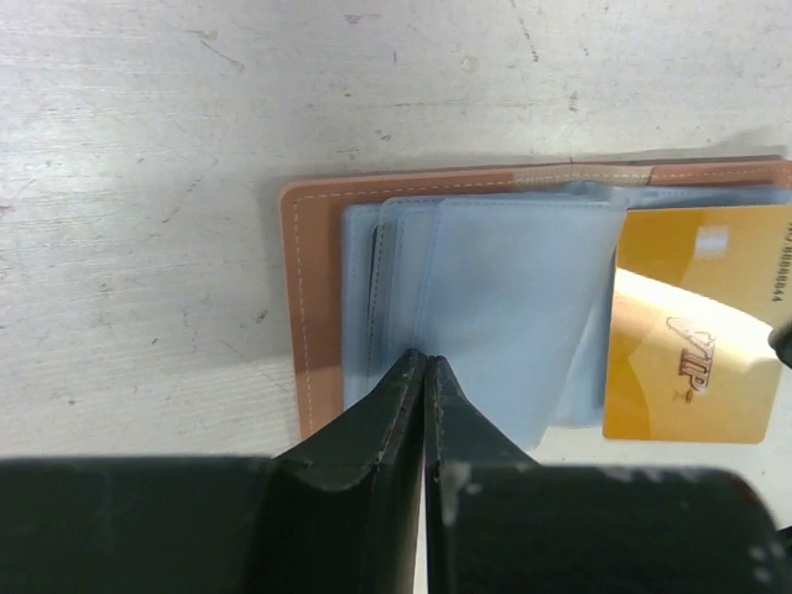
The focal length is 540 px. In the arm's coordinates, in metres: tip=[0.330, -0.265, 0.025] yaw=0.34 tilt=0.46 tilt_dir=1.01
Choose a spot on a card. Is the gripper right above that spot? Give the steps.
Card: at (714, 262)
Going straight down, the gripper lands at: (408, 332)
Offset right in the image ≈ 0.085 m
Offset up in the image ≈ 0.020 m
Image right, in the arm's axes = (cos(yaw), sin(yaw)) = (cos(0.34), sin(0.34)) = (0.943, 0.333)
Image up, in the arm's axes = (-sin(yaw), cos(yaw)) = (-0.333, 0.943)
Move = offset right × image right + offset up × image up = 0.085 × (0.943, 0.333) + 0.020 × (-0.333, 0.943) = (0.073, 0.047) m
New position = tip + move = (0.330, -0.265) + (0.073, 0.047) = (0.403, -0.218) m
Distance to move = √(0.073² + 0.047²) = 0.087 m
Lined up (within 0.02 m)? 0.087 ≥ 0.02, so no
